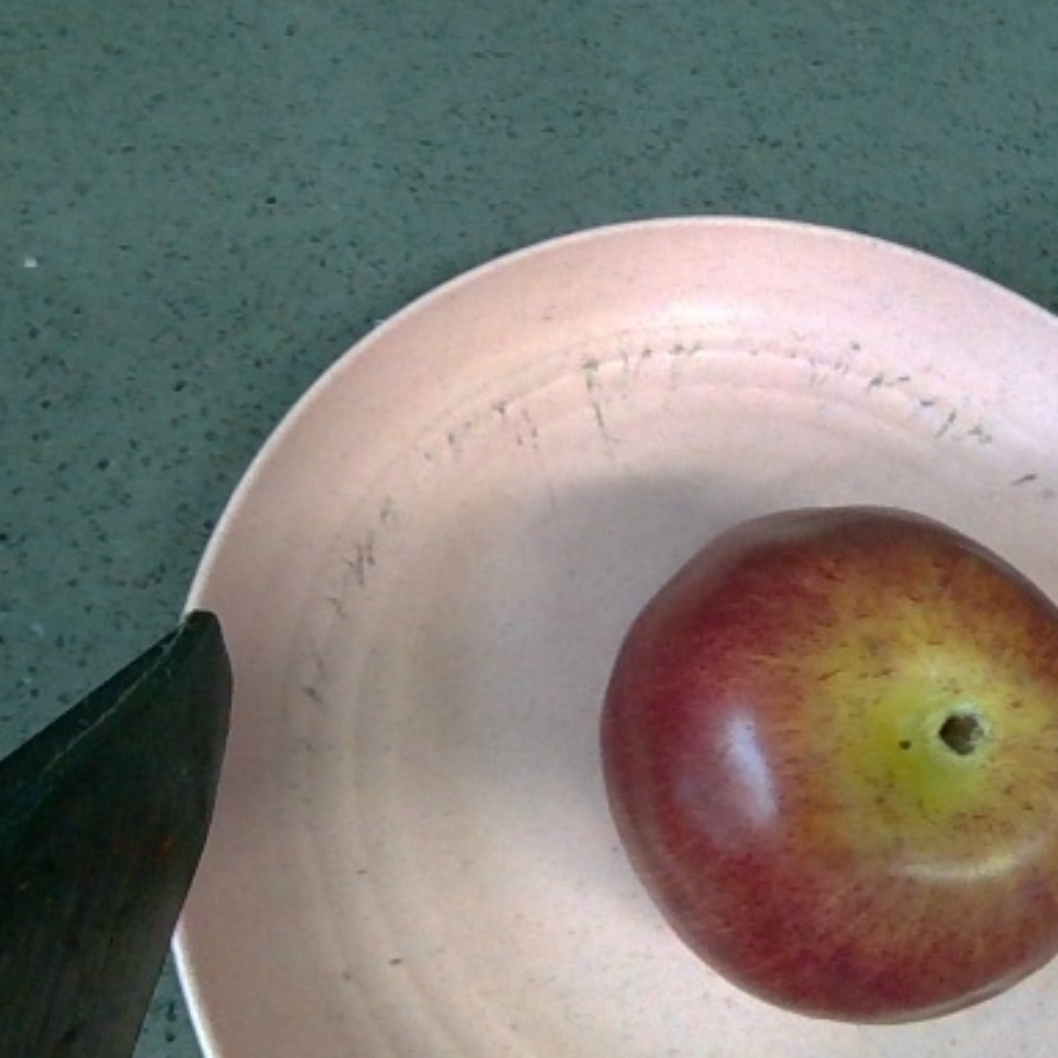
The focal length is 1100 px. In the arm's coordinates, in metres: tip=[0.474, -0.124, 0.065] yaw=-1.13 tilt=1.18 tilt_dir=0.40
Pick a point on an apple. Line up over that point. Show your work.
Apple: pixel (866, 764)
Spot straight below the gripper: (533, 947)
Offset right in the picture ≈ 0.037 m
Offset up in the picture ≈ 0.009 m
Picture right, in the arm's axes = (cos(yaw), sin(yaw)) = (cos(-1.13), sin(-1.13)) = (0.427, -0.904)
Picture up, in the arm's axes = (-sin(yaw), cos(yaw)) = (0.904, 0.427)
Move = offset right × picture right + offset up × picture up = 0.037 × (0.427, -0.904) + 0.009 × (0.904, 0.427) = (0.024, -0.030) m
New position = tip + move = (0.474, -0.124) + (0.024, -0.030) = (0.498, -0.154) m
Length of the move = √(0.024² + (-0.030)²) = 0.038 m
Lined up before the move (within 0.02 m)? 0.038 ≥ 0.02, so no
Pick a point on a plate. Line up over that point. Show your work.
Plate: pixel (428, 665)
Spot straight below the gripper: (533, 947)
Offset right in the picture ≈ -0.023 m
Offset up in the picture ≈ 0.050 m
Picture right, in the arm's axes = (cos(yaw), sin(yaw)) = (cos(-1.13), sin(-1.13)) = (0.427, -0.904)
Picture up, in the arm's axes = (-sin(yaw), cos(yaw)) = (0.904, 0.427)
Move = offset right × picture right + offset up × picture up = -0.023 × (0.427, -0.904) + 0.050 × (0.904, 0.427) = (0.035, 0.042) m
New position = tip + move = (0.474, -0.124) + (0.035, 0.042) = (0.509, -0.082) m
Length of the move = √(0.035² + 0.042²) = 0.055 m
Lined up before the move (within 0.02 m)? 0.055 ≥ 0.02, so no
